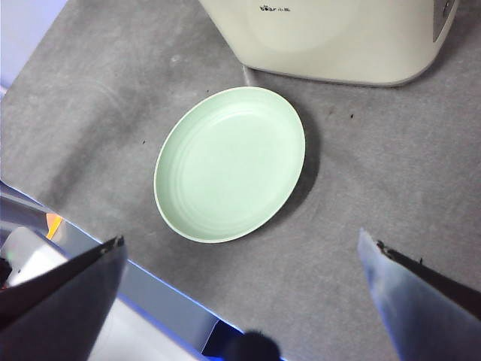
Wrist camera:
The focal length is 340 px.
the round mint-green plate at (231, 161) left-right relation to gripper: left
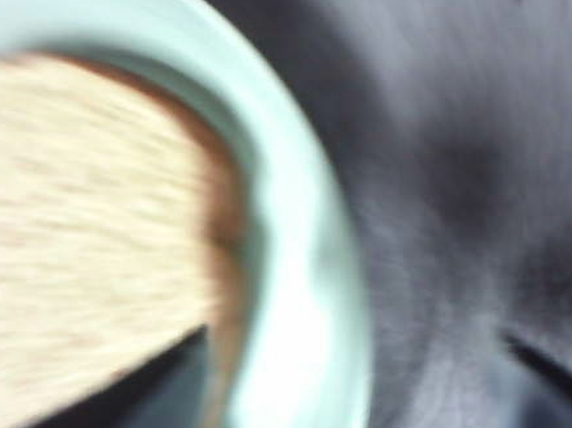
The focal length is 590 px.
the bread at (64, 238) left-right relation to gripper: left
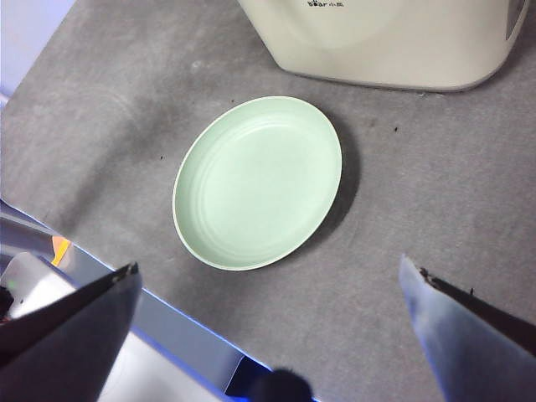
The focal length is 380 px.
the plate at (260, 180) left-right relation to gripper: left
